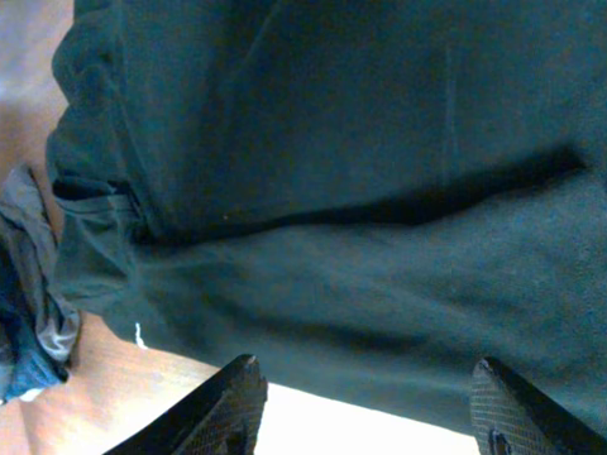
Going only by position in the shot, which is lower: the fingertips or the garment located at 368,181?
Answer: the fingertips
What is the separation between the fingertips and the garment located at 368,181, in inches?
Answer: 6.4 inches
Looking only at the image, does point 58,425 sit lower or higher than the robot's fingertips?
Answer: lower
